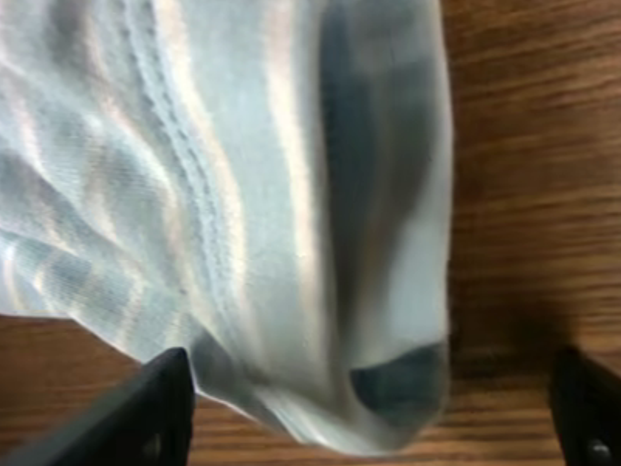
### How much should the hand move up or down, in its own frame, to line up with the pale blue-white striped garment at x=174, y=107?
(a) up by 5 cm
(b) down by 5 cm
(a)

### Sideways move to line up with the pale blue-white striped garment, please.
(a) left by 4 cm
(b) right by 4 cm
(a)

